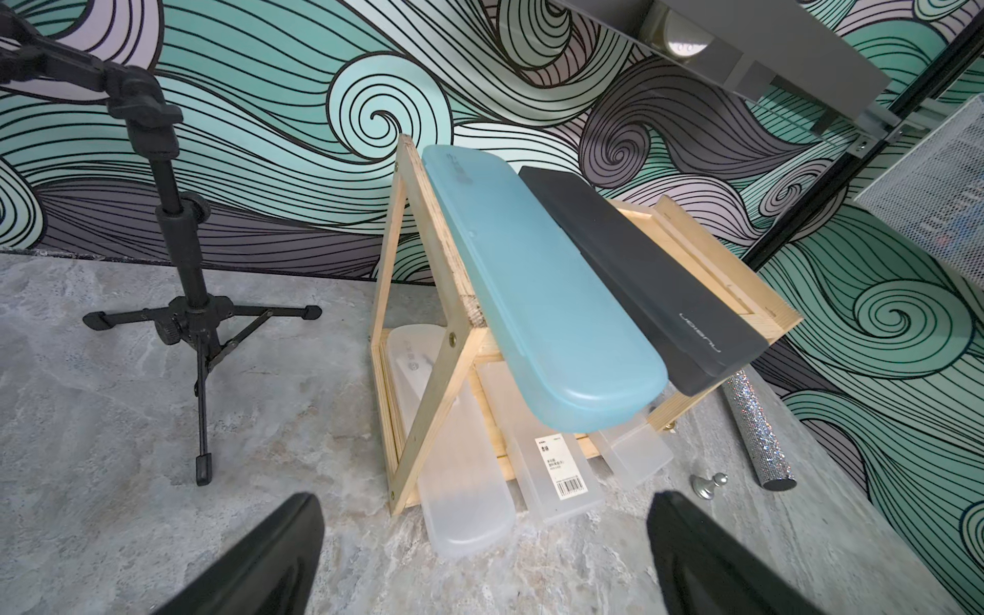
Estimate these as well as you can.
how far from the black tripod stand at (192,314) are the gripper tips right now
[m] Answer: about 0.295 metres
how far from the black case at (702,338) are the gripper tips right now
[m] Answer: about 0.174 metres
how far from the light teal-blue case at (586,366) are the gripper tips right now
[m] Answer: about 0.075 metres
